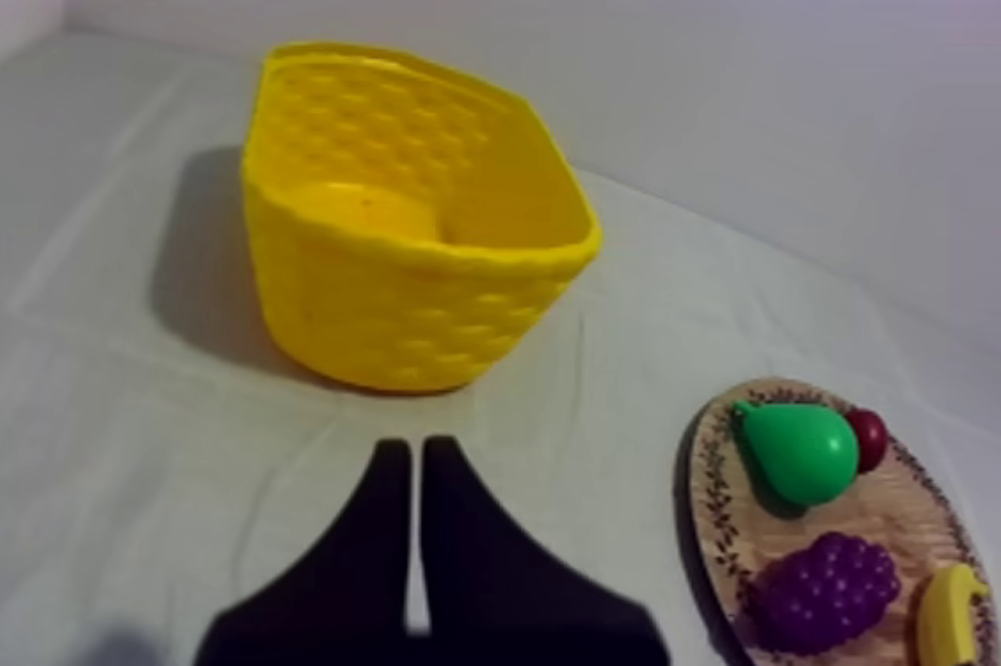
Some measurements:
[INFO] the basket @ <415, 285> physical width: 7.0 in.
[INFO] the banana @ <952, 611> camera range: 12.8 in.
